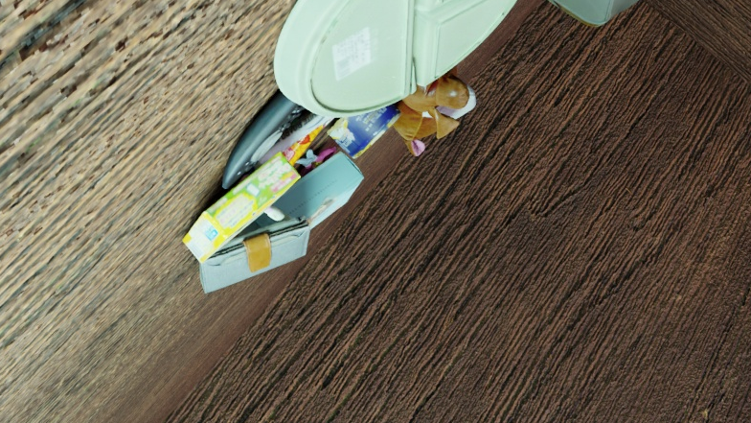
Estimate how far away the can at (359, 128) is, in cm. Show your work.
Endpoints: (341, 150), (395, 104)
Actual span ~ 8.6 cm
Apparent span = sqrt((395 - 341)**2 + (150 - 104)**2) = 71 px
Focal length ~ 880 px
Distance = focal length * actual span / apparent span = 880 * 8.6 / 71 = 106.6 cm
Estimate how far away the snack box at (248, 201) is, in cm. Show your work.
Endpoints: (187, 249), (291, 164)
Actual span ~ 12.0 cm
Apparent span = sqrt((291 - 187)**2 + (249 - 164)**2) = 134 px
Distance = focal length * actual span / apparent span = 880 * 12.0 / 134 = 78.8 cm
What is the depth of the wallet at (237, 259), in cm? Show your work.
Endpoints: (199, 273), (311, 229)
Actual span ~ 13.9 cm
Apparent span = sqrt((311 - 199)**2 + (273 - 229)**2) = 120 px
Distance = focal length * actual span / apparent span = 880 * 13.9 / 120 = 101.9 cm
